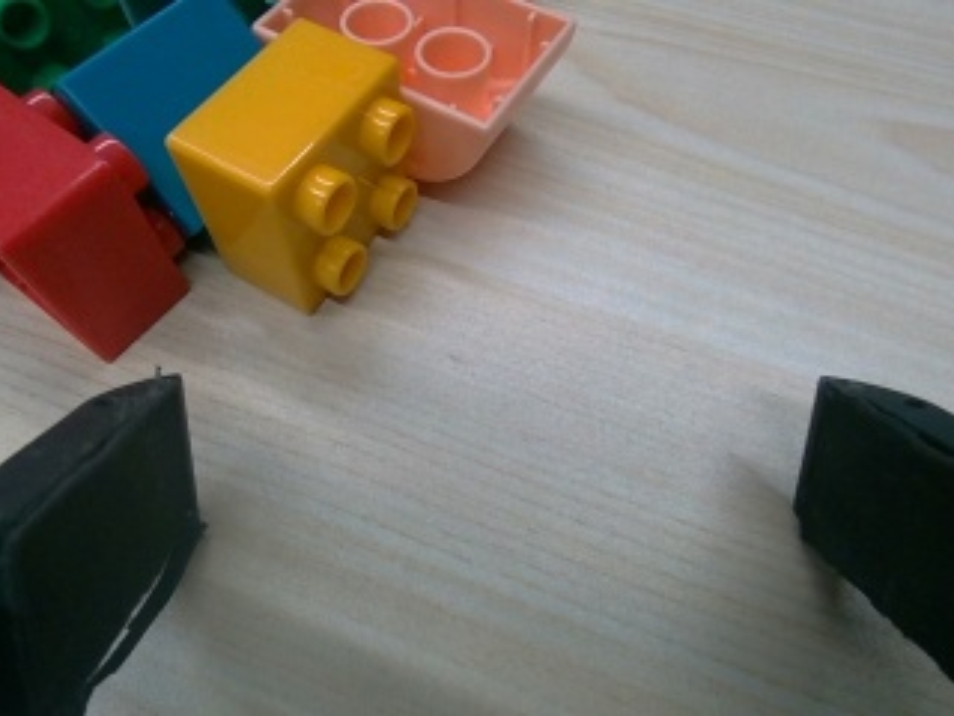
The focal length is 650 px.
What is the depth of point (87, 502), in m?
0.062
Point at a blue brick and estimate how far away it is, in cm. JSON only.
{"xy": [156, 70], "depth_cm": 10.2}
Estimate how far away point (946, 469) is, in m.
0.061
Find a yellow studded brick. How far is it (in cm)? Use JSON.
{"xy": [299, 159], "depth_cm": 8.8}
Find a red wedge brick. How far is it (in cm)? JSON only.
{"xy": [31, 210], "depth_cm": 8.5}
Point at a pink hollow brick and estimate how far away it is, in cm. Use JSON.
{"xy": [448, 70], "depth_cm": 11.5}
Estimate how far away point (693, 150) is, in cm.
13.2
